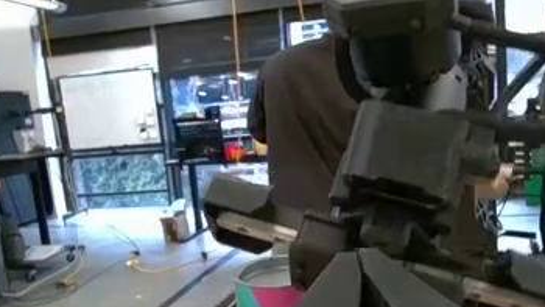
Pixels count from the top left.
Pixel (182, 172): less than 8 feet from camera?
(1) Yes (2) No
2

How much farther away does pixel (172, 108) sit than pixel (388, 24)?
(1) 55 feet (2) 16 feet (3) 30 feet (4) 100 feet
2

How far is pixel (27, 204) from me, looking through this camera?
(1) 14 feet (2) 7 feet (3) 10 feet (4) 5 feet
1

